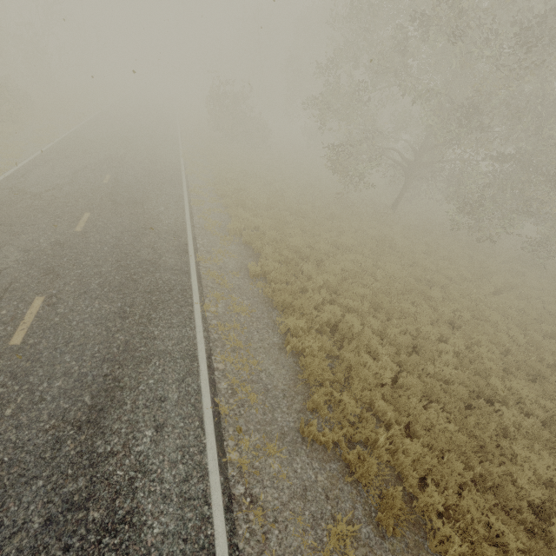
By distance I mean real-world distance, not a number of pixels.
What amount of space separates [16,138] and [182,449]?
20.9 m

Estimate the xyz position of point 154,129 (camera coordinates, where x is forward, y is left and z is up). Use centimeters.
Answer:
(2528, 1126, 1347)

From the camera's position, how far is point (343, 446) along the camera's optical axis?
553 centimetres

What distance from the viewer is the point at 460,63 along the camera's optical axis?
1202cm

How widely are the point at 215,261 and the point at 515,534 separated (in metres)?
9.79

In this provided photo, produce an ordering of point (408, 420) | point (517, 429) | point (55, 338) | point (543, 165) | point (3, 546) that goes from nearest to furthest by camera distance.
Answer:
point (3, 546) < point (55, 338) < point (408, 420) < point (517, 429) < point (543, 165)

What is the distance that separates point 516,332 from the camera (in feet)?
33.6

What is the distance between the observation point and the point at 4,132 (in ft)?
52.6

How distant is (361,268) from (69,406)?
1081 centimetres

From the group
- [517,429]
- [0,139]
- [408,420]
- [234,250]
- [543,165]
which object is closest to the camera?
[408,420]

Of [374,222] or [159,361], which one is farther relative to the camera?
[374,222]

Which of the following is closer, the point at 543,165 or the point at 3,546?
the point at 3,546

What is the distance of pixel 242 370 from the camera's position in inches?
262

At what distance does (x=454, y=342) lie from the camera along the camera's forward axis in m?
9.27

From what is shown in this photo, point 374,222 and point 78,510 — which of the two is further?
point 374,222

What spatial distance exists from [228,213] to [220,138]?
18.1 metres

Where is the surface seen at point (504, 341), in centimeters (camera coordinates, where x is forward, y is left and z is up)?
(959, -781, -220)

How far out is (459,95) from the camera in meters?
16.5

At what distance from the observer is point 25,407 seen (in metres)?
4.72

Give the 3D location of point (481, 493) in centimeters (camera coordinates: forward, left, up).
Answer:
(574, -421, -446)
